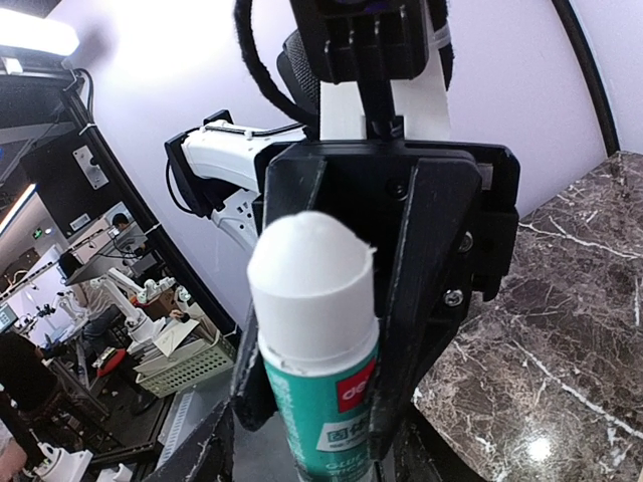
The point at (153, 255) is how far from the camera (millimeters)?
roughly 784 millimeters
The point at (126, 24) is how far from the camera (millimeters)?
roughly 515 millimeters
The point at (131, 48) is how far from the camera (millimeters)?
roughly 535 millimeters
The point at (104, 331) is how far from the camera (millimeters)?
roughly 2682 millimeters
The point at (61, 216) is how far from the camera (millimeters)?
roughly 634 millimeters
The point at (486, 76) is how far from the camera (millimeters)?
roughly 572 millimeters
